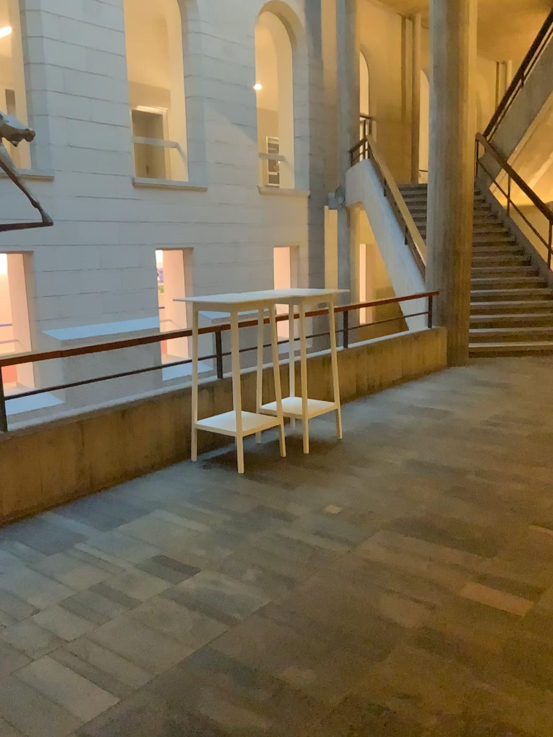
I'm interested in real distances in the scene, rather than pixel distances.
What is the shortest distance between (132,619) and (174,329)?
2249 millimetres

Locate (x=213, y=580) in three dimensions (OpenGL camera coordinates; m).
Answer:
(-0.29, -0.98, -3.21)

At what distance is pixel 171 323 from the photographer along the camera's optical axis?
4711mm

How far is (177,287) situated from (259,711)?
3.00m

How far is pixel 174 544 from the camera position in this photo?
142 inches

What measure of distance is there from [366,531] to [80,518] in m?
1.64

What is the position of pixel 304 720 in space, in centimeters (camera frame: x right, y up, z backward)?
(9, -114, -225)

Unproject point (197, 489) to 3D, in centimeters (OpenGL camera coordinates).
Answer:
(-51, -78, -446)

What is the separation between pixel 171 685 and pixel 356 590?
0.98m

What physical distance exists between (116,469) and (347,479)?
153 centimetres

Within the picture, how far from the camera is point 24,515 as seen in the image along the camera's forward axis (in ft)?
13.4

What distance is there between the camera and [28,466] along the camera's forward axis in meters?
4.09

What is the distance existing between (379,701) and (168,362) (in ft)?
9.54

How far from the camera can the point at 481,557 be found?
3367 mm

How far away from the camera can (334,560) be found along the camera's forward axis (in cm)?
339

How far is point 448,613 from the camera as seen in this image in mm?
2881

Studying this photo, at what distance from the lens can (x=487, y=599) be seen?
2.98 m

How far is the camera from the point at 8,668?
2.57m
